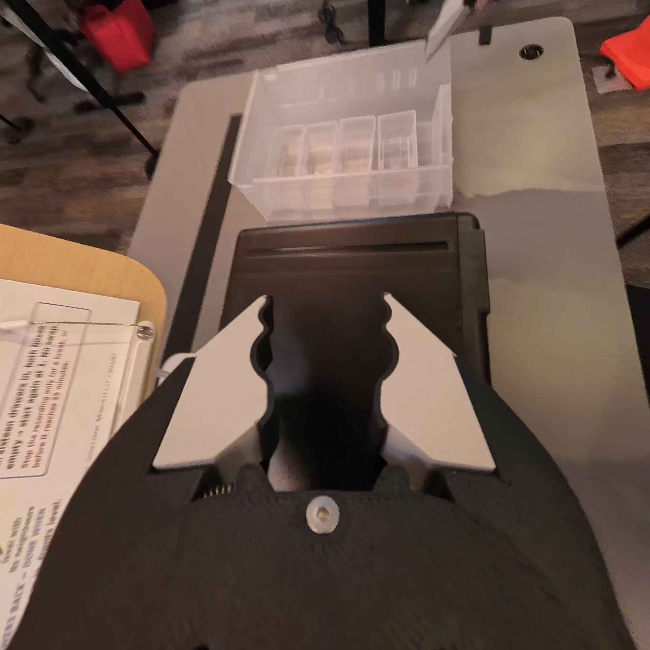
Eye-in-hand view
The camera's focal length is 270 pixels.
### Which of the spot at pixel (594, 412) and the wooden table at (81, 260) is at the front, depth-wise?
The wooden table at (81, 260)

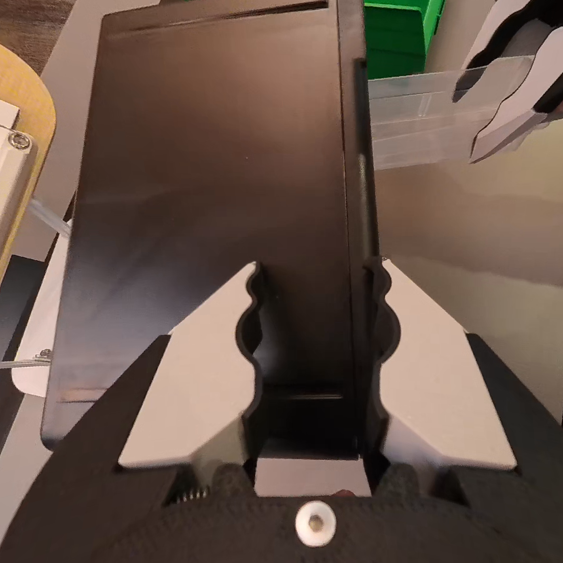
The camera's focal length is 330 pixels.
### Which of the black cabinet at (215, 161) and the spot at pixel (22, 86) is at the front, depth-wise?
The black cabinet at (215, 161)

